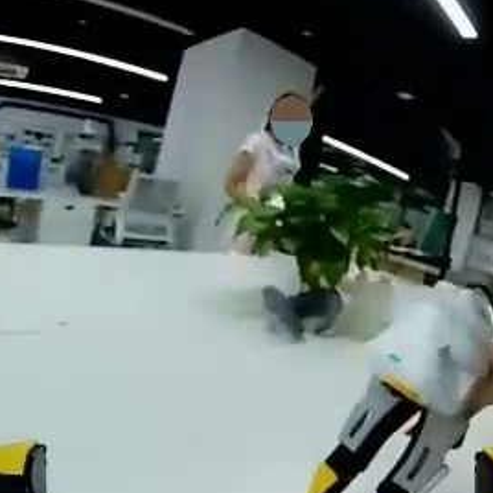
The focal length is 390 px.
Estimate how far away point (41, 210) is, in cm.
227.9
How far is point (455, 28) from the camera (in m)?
2.14
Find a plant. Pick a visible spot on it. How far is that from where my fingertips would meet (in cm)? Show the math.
Where the fingertips would meet: pixel (258, 406), depth ≈ 12.4 cm
Plant: pixel (339, 221), depth ≈ 76.9 cm
Forward = object depth − fingertip depth = 76.9 − 12.4 = 64.5 cm
Right of the fingertips ≈ 14.9 cm
Down from the fingertips ≈ -12.0 cm
Straight-line distance = √(forward² + right² + down²) = √(64.5² + 14.9² + (-12.0)²) = 67.3 cm
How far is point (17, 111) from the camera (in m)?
4.25
